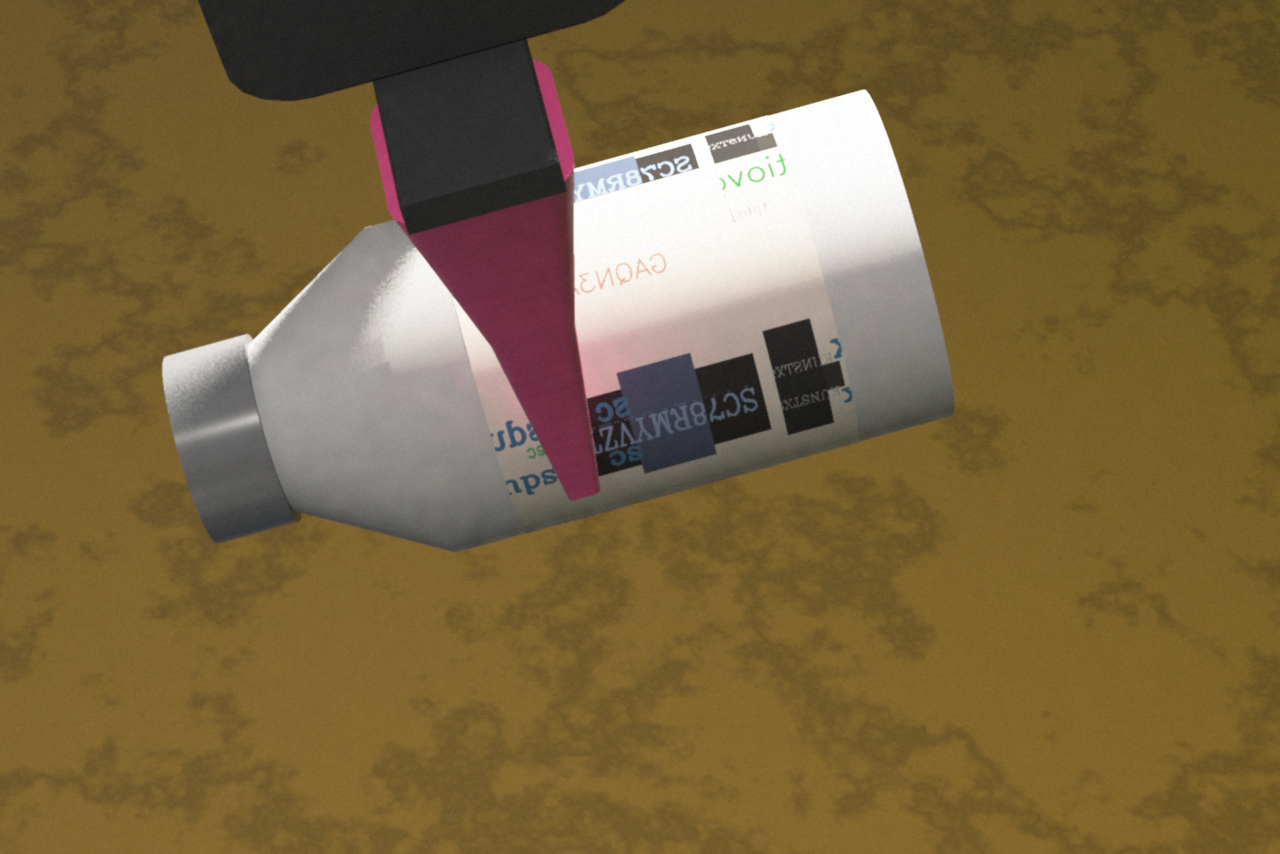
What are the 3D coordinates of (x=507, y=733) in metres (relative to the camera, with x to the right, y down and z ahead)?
(-0.080, 0.186, 1.932)

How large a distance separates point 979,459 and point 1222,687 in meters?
0.236

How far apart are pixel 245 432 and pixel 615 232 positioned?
6.3 centimetres

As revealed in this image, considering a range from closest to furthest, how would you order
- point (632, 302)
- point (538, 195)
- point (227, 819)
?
point (538, 195)
point (632, 302)
point (227, 819)

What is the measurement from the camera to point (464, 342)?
0.465 metres

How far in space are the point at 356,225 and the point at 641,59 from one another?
0.282 m

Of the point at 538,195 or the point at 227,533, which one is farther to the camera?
the point at 227,533

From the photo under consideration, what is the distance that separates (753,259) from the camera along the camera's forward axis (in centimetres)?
46.4

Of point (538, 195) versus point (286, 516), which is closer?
point (538, 195)

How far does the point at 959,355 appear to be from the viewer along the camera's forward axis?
2.184 metres

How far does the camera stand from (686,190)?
0.470 metres

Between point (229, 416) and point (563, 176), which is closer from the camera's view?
point (563, 176)

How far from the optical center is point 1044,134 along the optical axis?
7.726 feet

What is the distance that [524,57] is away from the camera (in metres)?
0.402

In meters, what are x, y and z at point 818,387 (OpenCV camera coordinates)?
(0.026, -0.006, 0.470)

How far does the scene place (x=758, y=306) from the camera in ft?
1.523

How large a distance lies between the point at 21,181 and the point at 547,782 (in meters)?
0.654

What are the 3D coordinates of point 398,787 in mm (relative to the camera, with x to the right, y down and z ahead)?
(-144, 215, 1899)

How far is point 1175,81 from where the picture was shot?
240.6cm

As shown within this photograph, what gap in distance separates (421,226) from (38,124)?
1972 millimetres

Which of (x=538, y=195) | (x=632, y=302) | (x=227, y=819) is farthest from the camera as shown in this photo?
(x=227, y=819)

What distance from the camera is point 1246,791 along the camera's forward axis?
192.7cm

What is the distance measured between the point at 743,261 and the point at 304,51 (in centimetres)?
9.2
